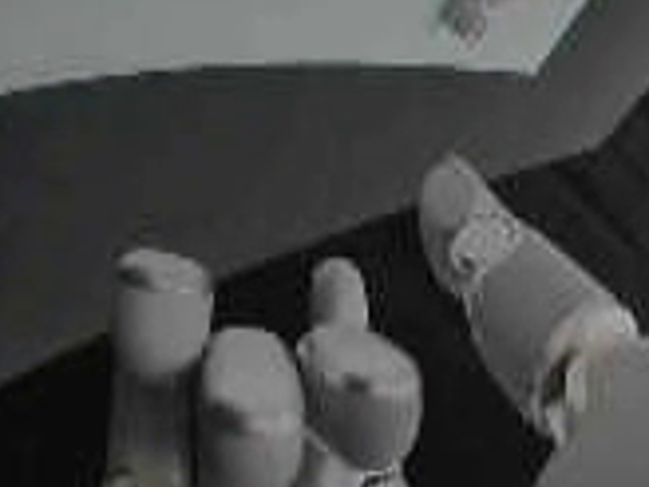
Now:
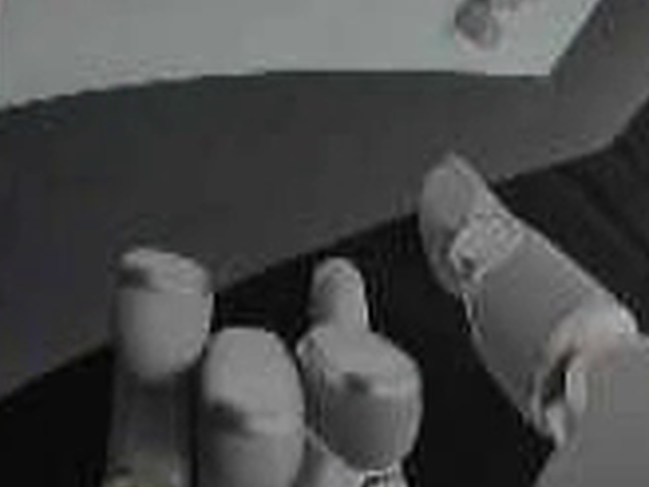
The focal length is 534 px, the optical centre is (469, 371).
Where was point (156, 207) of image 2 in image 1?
[139, 203]
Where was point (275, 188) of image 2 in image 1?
[260, 183]
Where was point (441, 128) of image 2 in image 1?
[433, 125]
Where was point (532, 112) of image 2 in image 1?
[523, 110]
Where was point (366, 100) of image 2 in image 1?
[352, 95]
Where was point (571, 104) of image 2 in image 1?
[562, 102]
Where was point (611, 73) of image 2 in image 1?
[602, 70]
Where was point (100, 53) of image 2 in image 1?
[79, 45]
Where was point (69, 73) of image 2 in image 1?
[47, 66]
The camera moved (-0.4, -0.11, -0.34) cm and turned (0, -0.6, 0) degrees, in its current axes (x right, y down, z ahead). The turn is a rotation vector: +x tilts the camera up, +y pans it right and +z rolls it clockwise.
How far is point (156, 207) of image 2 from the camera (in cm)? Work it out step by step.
In image 1: (139, 203)
Lens distortion: too large to triangulate
Depth by eye ≈ 21.8 cm
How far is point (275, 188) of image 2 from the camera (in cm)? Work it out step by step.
In image 1: (260, 183)
Lens distortion: too large to triangulate
Depth by eye ≈ 28.3 cm
